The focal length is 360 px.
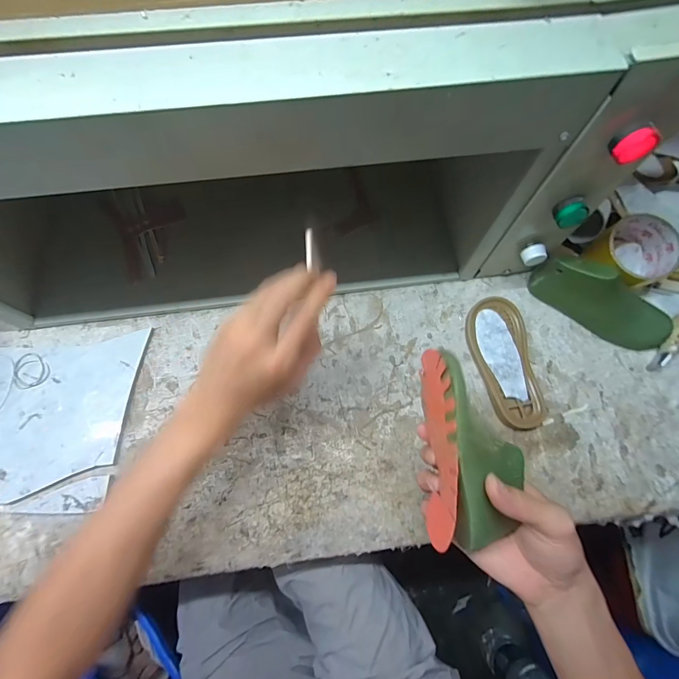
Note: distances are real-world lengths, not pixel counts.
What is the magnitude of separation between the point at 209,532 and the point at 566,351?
459 millimetres

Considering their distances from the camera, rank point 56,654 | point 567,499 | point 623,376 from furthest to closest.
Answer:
1. point 623,376
2. point 567,499
3. point 56,654

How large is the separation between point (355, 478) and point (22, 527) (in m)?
0.347

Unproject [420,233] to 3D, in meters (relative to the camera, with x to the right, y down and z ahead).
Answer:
(0.110, -0.146, 0.487)

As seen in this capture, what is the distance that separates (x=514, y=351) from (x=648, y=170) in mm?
290

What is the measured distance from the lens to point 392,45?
0.224 metres

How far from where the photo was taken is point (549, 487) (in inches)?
15.11

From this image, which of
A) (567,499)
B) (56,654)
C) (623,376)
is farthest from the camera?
(623,376)

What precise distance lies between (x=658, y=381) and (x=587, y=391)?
8.6 centimetres

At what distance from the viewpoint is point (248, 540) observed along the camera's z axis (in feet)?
1.205

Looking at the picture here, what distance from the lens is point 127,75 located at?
213mm

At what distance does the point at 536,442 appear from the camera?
39.9cm

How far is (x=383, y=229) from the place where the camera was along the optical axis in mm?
483

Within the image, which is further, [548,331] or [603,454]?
[548,331]

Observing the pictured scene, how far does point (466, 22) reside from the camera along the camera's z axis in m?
0.233

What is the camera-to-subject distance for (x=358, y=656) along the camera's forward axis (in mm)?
400

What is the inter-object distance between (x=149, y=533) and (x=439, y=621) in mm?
869

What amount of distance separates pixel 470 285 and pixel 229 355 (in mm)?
331

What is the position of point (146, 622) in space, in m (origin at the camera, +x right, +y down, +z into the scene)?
(-0.331, 0.486, 0.611)

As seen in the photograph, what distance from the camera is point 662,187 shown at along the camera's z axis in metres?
0.456

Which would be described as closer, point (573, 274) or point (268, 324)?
point (268, 324)

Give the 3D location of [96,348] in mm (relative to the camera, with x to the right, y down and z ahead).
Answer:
(-297, 11, 434)

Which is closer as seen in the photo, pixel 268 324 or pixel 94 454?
pixel 268 324
